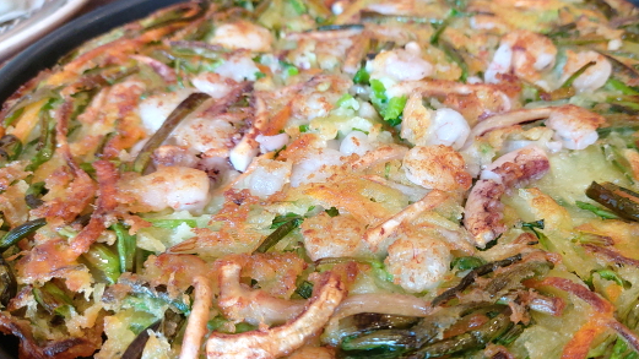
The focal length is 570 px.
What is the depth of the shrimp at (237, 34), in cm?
24.7
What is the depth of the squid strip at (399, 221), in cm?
15.8
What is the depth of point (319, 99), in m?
0.202
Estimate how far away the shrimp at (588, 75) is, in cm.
23.0
